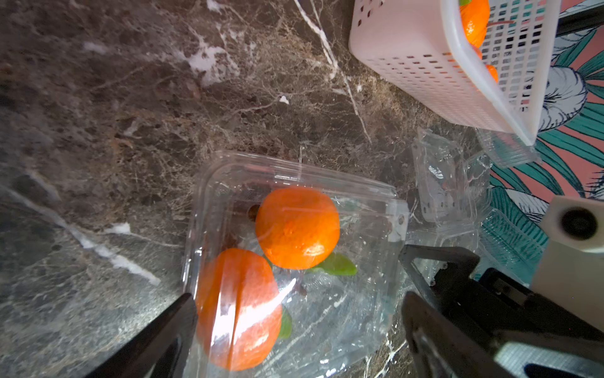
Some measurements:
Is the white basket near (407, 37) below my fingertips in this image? no
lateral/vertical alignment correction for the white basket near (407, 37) 0.082 m right, then 0.107 m up
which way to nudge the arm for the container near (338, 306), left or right right
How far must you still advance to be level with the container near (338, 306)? 0.102 m
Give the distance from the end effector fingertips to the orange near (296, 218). 0.055 m
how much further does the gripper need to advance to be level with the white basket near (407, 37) 0.121 m
